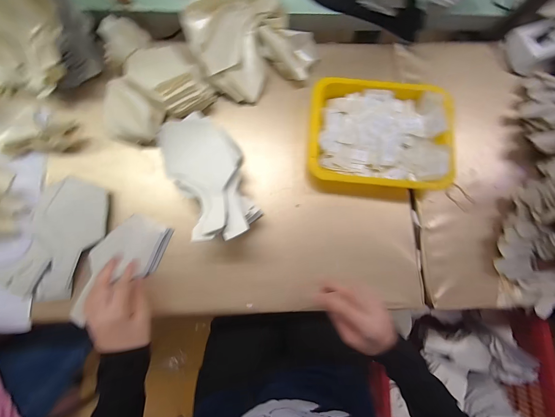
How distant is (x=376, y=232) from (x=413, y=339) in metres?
0.47

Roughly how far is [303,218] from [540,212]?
1.266 feet

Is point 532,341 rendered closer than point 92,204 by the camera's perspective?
No

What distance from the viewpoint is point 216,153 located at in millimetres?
392

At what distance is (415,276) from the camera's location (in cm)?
43.8

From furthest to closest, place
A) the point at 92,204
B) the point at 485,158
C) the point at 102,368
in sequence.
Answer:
1. the point at 485,158
2. the point at 92,204
3. the point at 102,368

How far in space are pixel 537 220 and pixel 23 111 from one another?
930 millimetres

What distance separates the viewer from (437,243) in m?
0.44

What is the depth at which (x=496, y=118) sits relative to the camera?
491mm

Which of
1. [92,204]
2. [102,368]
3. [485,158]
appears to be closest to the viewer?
[102,368]

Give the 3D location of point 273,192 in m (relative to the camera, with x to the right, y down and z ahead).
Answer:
(-0.008, -0.029, 0.456)

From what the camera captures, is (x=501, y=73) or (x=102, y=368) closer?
(x=102, y=368)

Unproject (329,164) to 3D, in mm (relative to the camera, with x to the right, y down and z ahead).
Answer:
(96, -80, 454)

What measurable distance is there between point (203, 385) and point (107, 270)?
0.974 feet

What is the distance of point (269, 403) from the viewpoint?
340 mm

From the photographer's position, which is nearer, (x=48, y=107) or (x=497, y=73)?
(x=48, y=107)

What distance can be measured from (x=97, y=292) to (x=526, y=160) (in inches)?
29.93

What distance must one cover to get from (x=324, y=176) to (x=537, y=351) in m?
0.70

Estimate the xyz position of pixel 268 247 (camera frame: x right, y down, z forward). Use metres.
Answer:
(-0.015, 0.069, 0.439)

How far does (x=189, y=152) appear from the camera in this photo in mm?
390

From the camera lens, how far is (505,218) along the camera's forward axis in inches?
17.40

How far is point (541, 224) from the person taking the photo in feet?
1.31

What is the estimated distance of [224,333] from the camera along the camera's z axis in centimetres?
53.3
